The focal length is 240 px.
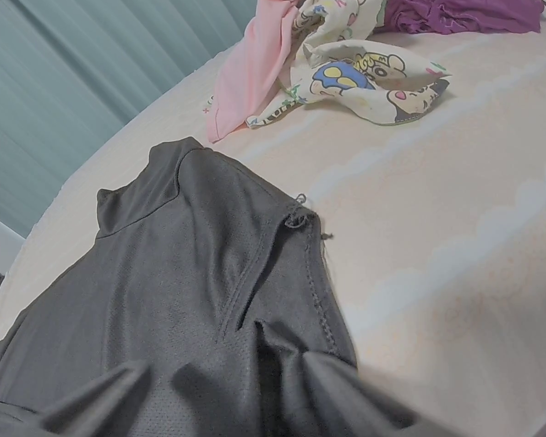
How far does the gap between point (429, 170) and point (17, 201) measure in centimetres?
270.1

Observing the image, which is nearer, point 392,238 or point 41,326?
point 392,238

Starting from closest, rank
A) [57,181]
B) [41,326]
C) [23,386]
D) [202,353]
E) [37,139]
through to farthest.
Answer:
[202,353] < [23,386] < [41,326] < [37,139] < [57,181]

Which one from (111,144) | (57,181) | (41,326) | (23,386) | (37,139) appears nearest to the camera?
(23,386)

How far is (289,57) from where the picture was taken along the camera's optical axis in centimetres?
20.2

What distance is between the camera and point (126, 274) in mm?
162

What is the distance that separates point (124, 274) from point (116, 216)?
0.12 m

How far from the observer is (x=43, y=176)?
4.441 ft

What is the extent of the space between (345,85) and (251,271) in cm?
14.1

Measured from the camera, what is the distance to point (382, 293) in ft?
0.30

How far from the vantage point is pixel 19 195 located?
1.36 metres

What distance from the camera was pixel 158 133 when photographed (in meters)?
0.44

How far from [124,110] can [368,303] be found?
5.526ft

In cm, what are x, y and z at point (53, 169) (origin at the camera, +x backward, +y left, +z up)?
(-135.3, 168.0, 44.1)

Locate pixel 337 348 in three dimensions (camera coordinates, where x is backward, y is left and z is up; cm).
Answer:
(-8.4, -2.7, -4.9)

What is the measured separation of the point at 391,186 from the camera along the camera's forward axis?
0.12 metres

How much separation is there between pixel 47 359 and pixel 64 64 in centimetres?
169.9

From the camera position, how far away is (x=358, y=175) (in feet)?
0.46

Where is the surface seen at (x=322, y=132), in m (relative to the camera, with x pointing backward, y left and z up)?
(-0.180, -0.039, 0.065)

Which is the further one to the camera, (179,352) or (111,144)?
(111,144)

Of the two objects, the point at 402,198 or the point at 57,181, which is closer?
the point at 402,198

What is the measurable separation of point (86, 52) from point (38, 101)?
0.51 meters

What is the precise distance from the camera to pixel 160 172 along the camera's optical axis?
0.25 m
